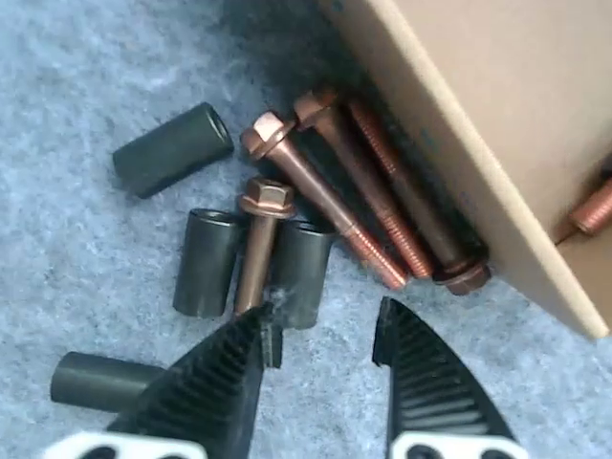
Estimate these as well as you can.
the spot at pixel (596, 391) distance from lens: 16.5 centimeters
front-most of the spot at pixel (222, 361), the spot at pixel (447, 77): the spot at pixel (222, 361)
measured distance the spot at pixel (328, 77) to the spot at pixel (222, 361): 9.5 centimeters
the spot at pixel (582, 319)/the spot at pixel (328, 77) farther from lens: the spot at pixel (328, 77)
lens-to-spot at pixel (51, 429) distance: 16.7 centimeters
